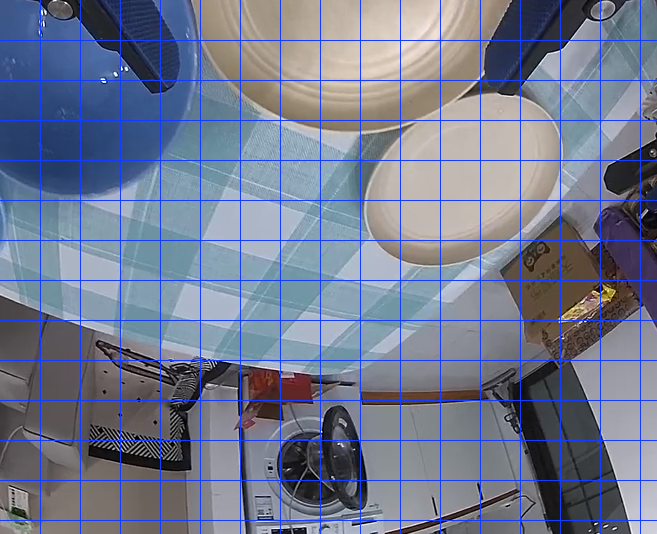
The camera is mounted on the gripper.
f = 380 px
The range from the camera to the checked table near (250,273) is 401 millimeters.
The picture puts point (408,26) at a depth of 209 millimeters.
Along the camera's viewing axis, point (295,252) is 382 millimeters out.
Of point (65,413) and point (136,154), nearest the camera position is point (136,154).
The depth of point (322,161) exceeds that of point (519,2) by 229 millimeters.
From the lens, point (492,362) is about 2132 millimeters away.
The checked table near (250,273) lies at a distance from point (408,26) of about 289 millimeters.
